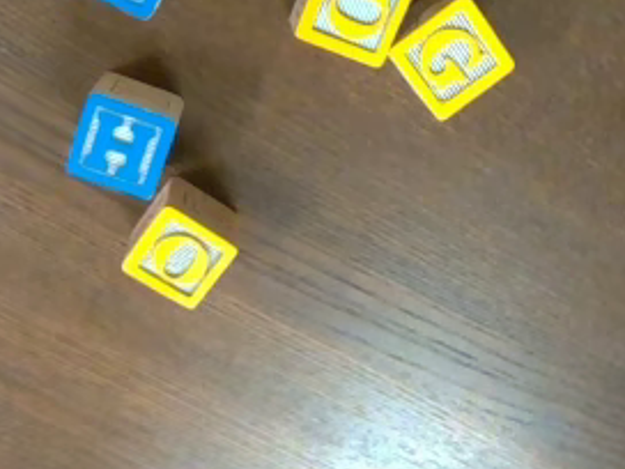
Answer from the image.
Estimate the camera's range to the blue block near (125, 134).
Roughly 0.244m from the viewpoint.
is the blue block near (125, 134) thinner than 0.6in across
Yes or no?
no
